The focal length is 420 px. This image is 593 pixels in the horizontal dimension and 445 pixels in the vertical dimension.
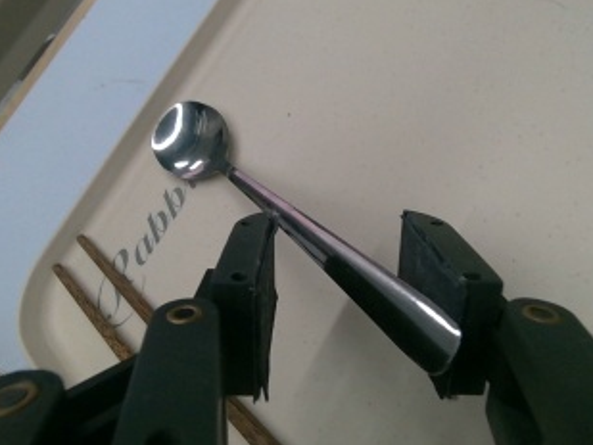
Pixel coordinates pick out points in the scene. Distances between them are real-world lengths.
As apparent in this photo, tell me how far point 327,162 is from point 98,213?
12.5 centimetres

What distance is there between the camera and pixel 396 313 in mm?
74

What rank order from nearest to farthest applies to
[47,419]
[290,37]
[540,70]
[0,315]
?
[47,419]
[540,70]
[290,37]
[0,315]

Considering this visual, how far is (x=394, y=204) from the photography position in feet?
0.453

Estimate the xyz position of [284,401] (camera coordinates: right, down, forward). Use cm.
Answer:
(-0.4, 5.6, 12.9)

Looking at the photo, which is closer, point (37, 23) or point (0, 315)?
point (0, 315)

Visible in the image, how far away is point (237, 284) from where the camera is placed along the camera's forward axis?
7.4 centimetres

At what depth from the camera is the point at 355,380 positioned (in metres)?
0.122

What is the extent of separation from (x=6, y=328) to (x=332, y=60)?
212mm

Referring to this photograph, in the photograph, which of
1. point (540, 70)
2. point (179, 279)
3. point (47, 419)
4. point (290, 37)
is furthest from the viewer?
point (290, 37)

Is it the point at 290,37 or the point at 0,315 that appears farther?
the point at 0,315

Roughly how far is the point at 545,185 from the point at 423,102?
5.1cm

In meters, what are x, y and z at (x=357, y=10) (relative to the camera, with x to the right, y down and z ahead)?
(0.027, -0.094, 0.183)

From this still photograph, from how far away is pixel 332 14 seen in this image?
0.189 meters

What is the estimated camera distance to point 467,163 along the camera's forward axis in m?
0.132

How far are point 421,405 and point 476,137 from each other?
8.4 cm

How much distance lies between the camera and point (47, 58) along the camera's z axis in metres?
0.386

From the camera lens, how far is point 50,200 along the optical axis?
0.246 metres

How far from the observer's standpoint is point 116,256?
193mm

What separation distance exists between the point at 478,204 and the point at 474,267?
5.7 centimetres

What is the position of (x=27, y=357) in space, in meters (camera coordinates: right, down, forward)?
(-0.115, 0.058, 0.177)

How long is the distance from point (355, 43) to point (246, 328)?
14.3 centimetres

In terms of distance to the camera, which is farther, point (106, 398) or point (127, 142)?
point (127, 142)
